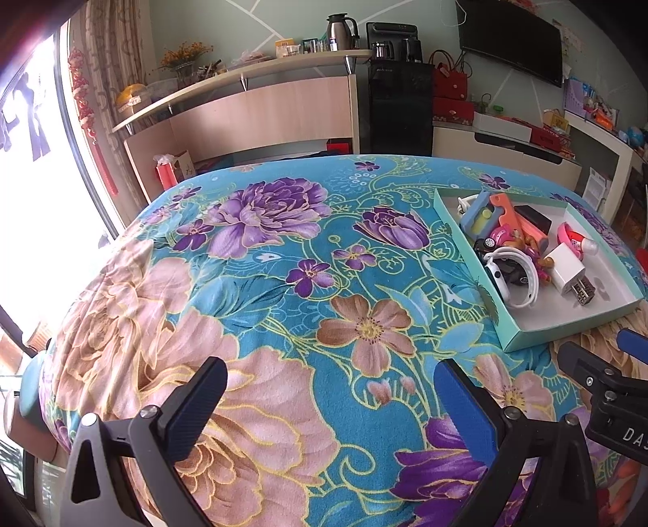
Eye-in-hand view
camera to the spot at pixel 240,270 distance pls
10.0 in

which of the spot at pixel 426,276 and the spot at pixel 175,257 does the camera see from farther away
the spot at pixel 175,257

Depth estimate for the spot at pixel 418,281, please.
8.8 in

